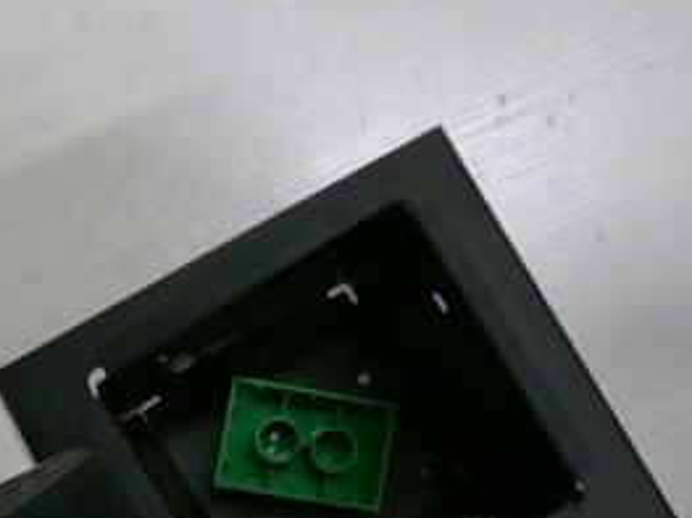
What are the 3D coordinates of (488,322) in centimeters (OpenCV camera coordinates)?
(3.1, 1.4, 22.2)

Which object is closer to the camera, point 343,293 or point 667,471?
point 343,293

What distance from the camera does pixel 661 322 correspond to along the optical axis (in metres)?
0.361

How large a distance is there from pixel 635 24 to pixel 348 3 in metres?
0.106

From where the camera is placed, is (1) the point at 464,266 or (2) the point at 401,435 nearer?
(1) the point at 464,266

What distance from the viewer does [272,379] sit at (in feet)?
1.062

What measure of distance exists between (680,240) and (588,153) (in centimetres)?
4.6

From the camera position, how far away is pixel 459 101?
368mm

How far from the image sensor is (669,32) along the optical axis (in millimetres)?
383

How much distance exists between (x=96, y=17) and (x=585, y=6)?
17.2 centimetres

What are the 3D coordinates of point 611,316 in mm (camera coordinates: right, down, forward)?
(95, 21, 359)

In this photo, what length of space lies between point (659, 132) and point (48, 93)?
0.697 ft

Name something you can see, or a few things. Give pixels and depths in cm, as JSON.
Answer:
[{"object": "black bins", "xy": [493, 280], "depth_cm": 22.4}]

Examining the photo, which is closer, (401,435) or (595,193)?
(401,435)

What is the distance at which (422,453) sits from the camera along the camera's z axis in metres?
0.325

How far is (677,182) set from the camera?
0.372 meters

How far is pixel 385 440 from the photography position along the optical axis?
300mm

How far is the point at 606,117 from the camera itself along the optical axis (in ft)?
1.226
